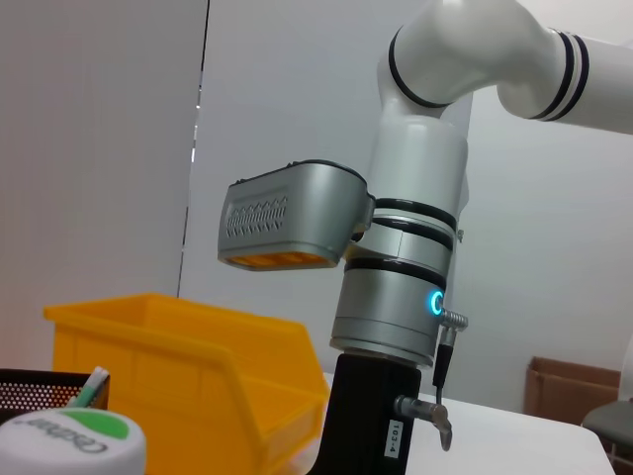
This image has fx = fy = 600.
Has the spot at pixel (338,37) got more than 20 inches of space between it and the camera?
[A] No [B] Yes

B

the yellow bin at (178,366) vs the bottle cap at (70,445), which is further away
[A] the yellow bin [B] the bottle cap

A

Which is the far one, the spot at pixel (232,32) or the pen holder at (40,388)?
[A] the spot at pixel (232,32) [B] the pen holder at (40,388)

A

Looking at this photo, would you say the spot at pixel (116,385) is nearer to the camera than the spot at pixel (507,176)?
[A] Yes [B] No

A

